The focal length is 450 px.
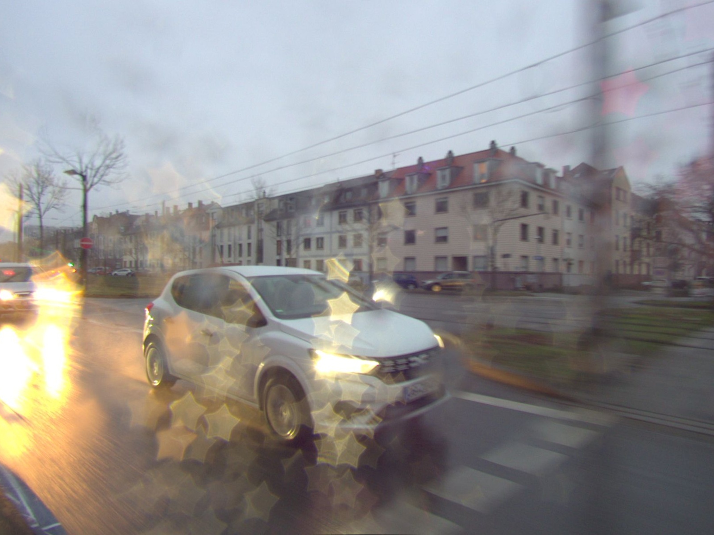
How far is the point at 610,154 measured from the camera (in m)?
5.33

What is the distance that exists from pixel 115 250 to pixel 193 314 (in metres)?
22.3

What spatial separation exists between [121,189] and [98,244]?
3062mm

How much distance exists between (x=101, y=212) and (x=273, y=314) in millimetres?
23231

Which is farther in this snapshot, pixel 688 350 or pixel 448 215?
pixel 448 215

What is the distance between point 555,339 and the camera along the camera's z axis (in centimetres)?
830

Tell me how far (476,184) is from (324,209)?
2345cm

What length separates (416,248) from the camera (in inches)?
1908

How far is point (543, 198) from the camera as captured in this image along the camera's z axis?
4471 cm

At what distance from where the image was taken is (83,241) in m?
23.6

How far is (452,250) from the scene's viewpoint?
148ft

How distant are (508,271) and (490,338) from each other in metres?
34.6

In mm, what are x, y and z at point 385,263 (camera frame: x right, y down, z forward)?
(3335, -415, 52118)

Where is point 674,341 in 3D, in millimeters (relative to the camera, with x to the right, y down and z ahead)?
(5985, 1349, 8246)

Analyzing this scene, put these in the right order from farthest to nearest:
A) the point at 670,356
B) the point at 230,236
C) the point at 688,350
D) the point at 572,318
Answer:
the point at 230,236
the point at 572,318
the point at 688,350
the point at 670,356

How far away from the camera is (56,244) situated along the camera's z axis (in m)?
22.9

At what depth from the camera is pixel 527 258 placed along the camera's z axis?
42.0 metres

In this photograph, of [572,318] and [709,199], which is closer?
[572,318]

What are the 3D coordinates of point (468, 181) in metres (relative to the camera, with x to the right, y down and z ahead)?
(11.35, -8.55, 44.96)

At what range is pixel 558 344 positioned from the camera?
26.2ft

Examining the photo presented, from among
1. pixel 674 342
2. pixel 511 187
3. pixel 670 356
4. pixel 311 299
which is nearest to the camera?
pixel 311 299

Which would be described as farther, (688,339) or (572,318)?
(572,318)

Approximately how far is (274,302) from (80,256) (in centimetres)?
2217
